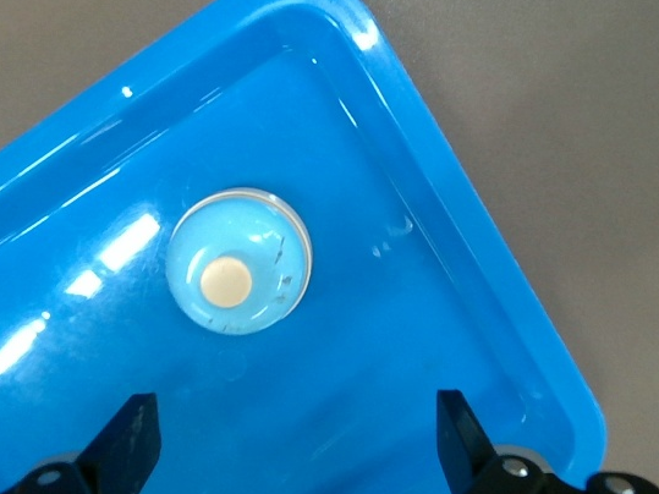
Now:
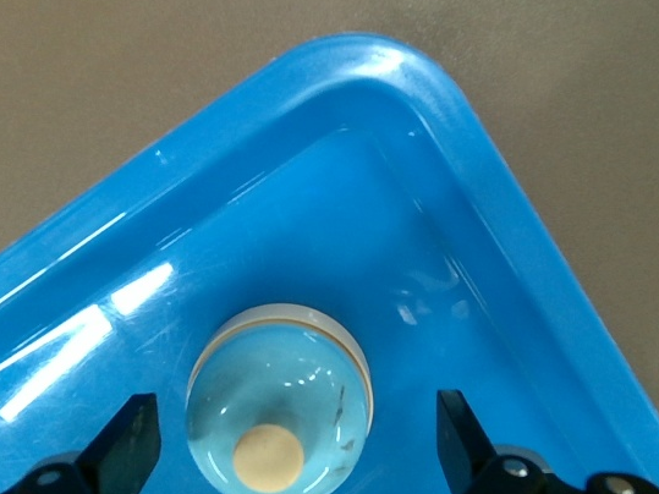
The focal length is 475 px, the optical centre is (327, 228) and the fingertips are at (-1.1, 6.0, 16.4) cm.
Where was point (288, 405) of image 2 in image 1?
[242, 247]
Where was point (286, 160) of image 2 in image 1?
[246, 74]
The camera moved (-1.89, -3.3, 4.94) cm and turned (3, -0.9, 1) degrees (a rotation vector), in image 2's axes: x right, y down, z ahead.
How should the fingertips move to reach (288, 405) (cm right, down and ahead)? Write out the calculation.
In image 1: (242, 247)
Lens distortion: small
Corrected for the turn = (242, 247) rotated by (-3, 0.9, -1) degrees = (250, 273)
Shift in y = 273 - 405 = -132 px
Pixels from centre = 273 - 228 = 45 px
Depth = (focal length × move down - pixels from centre × move ahead) / shift = (475 × (-3.3) - 45 × 4.94) / (-132) = (-1567.5 - 222.3) / (-132) = -1789.8 / (-132) = 13.6 cm
Right of the camera = (x - centre x) × depth / focal length = (288 - 327) × 13.6 / 475 = -1.1 cm
Down from the camera = (y - centre y) × depth / focal length = (405 - 228) × 13.6 / 475 = 5.1 cm
From the fingertips = (right, down, depth) - fingertips = (-1.1, 5.1, 13.6) - (-1.1, 6.0, 16.4) = (0.0, -0.9, -2.8) cm
Would closing now pinch that exact spot? maybe
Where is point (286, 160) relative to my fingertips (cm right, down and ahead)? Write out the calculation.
In image 1: (246, 74)
Lens distortion: small
Corrected for the turn = (246, 74) rotated by (-3, 0.9, -1) degrees = (252, 103)
Shift in y = 103 - 160 = -57 px
Pixels from centre = 103 - 228 = -125 px
Depth = (focal length × move down - pixels from centre × move ahead) / shift = (475 × (-3.3) - (-125) × 4.94) / (-57) = (-1567.5 - (-617.5)) / (-57) = -950 / (-57) = 16.7 cm
Right of the camera = (x - centre x) × depth / focal length = (286 - 327) × 16.7 / 475 = -1.4 cm
Down from the camera = (y - centre y) × depth / focal length = (160 - 228) × 16.7 / 475 = -2.4 cm
From the fingertips = (right, down, depth) - fingertips = (-1.4, -2.4, 16.7) - (-1.1, 6.0, 16.4) = (-0.3, -8.4, 0.3) cm
Would closing now pinch that exact spot? no
